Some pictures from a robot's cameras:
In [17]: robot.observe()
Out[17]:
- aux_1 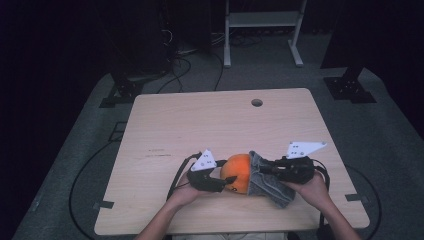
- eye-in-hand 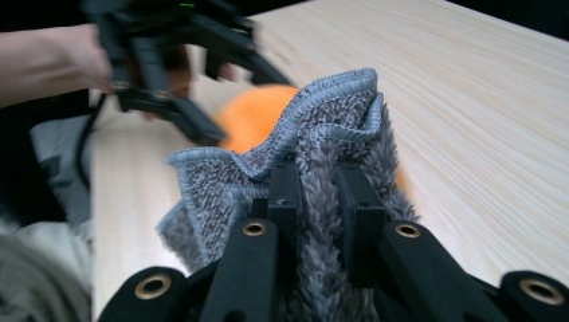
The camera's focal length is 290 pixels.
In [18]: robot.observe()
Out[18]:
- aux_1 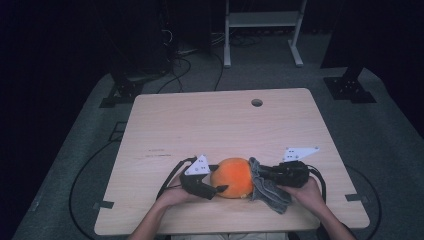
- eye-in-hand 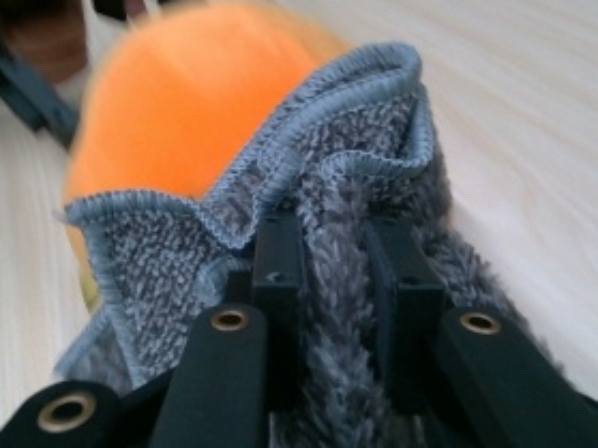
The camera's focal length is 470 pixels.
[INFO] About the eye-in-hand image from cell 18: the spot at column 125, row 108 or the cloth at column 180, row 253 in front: the cloth at column 180, row 253
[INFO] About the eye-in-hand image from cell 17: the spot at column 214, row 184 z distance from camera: 97 mm
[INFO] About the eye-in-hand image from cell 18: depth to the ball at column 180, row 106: 125 mm
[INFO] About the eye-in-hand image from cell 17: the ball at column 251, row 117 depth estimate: 159 mm
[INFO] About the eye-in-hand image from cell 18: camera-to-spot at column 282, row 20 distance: 145 mm
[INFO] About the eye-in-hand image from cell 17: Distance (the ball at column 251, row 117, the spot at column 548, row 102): 335 mm
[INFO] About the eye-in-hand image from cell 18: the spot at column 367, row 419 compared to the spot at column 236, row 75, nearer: the spot at column 367, row 419
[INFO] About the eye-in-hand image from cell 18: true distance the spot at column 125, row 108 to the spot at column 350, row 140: 68 mm
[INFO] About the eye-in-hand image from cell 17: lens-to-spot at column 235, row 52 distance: 202 mm
